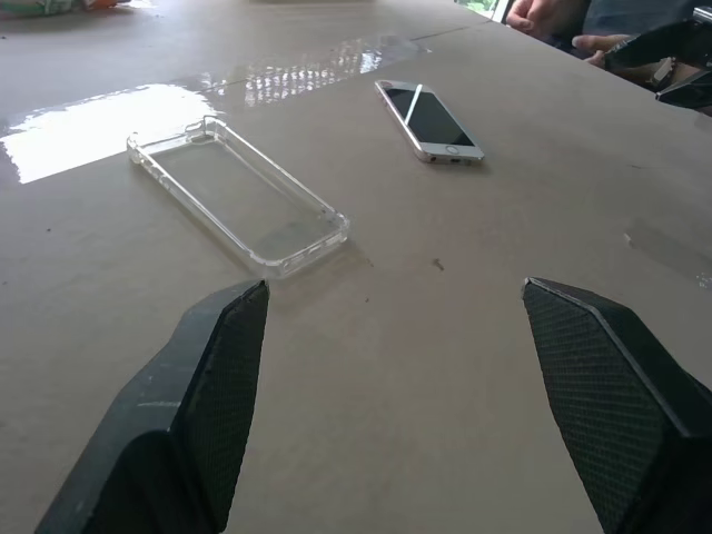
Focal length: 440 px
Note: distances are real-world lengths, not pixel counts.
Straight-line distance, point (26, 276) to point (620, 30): 123.4 centimetres.
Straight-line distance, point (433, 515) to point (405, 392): 4.1 centimetres.
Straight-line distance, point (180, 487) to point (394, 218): 18.7 centimetres.
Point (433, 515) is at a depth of 12.6 centimetres.
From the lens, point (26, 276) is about 15.9 centimetres away.
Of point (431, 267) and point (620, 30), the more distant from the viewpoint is point (620, 30).
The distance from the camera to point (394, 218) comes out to 23.2 centimetres.
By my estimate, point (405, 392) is 15.5 centimetres from the camera.
